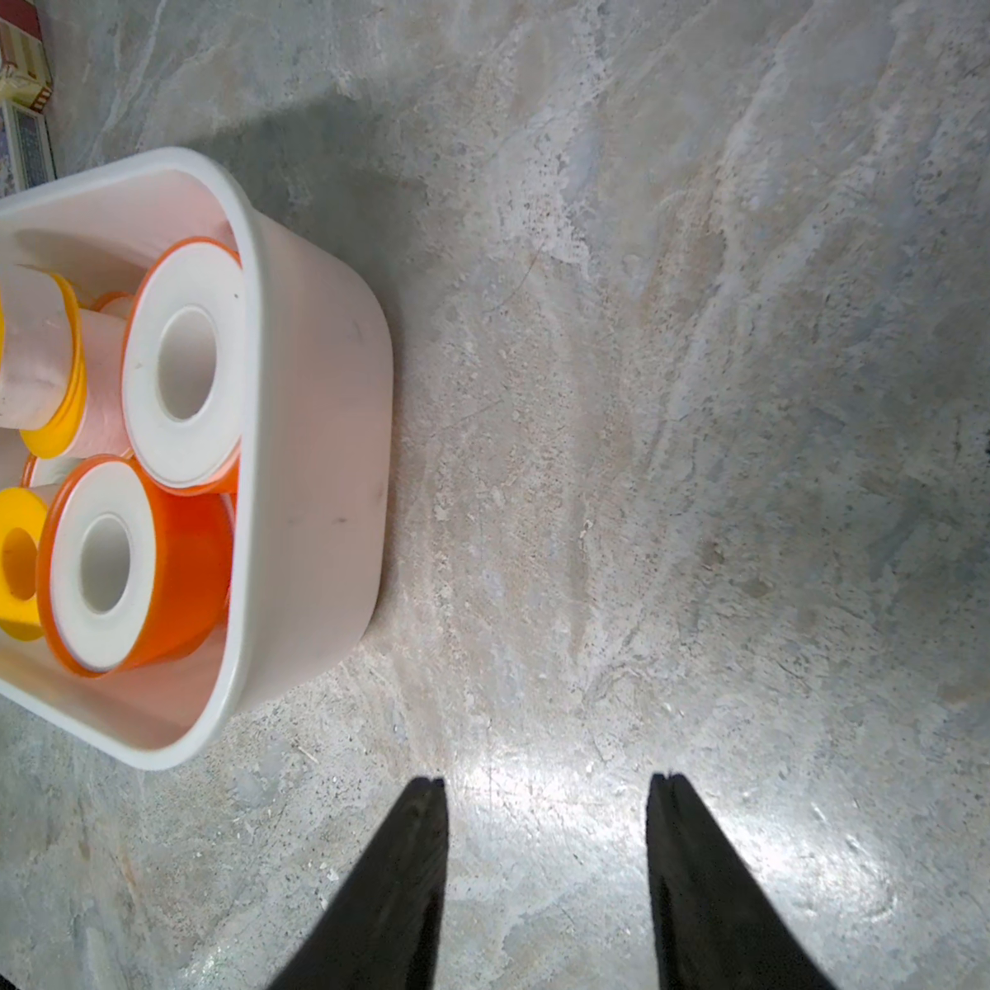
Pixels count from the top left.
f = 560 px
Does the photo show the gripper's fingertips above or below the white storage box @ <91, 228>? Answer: In the photo, the gripper's fingertips are below the white storage box @ <91, 228>.
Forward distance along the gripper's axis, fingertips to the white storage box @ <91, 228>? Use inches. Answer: Roughly 6.2 in ahead of the tips.
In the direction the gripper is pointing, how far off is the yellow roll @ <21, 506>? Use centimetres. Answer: Close to 13.4 cm.
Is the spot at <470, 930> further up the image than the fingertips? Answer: No.
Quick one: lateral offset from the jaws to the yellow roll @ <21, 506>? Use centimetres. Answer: Just about 20.9 cm to the left.
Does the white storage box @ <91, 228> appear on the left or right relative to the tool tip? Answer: For the white storage box @ <91, 228>, it's left.
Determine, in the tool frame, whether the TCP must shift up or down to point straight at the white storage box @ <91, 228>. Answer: The gripper should go up.
